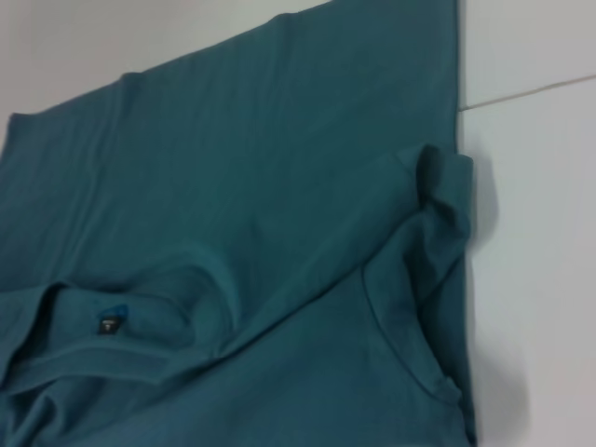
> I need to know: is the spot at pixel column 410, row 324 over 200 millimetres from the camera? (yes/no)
yes
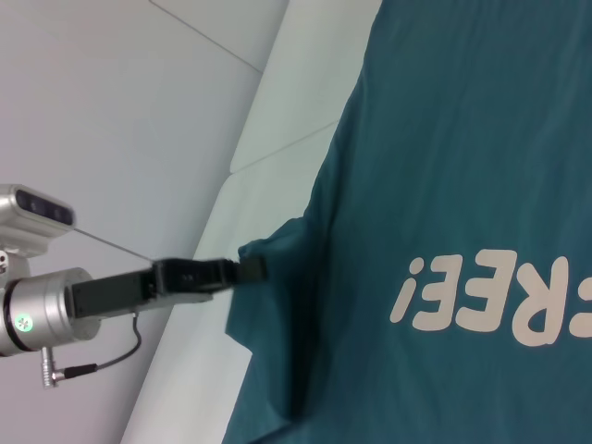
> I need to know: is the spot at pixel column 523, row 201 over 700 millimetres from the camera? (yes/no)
no
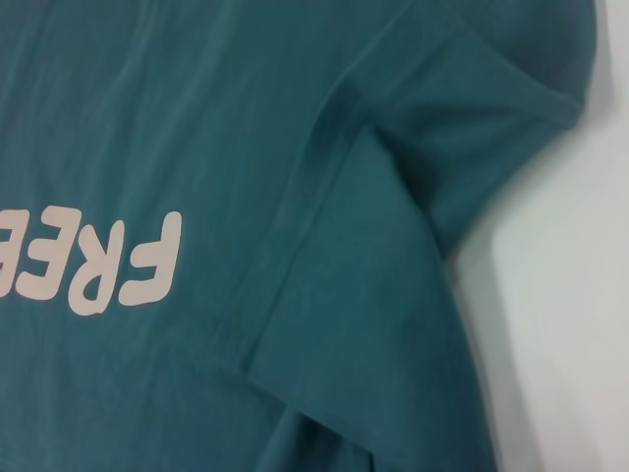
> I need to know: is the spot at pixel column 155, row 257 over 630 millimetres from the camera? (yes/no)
no
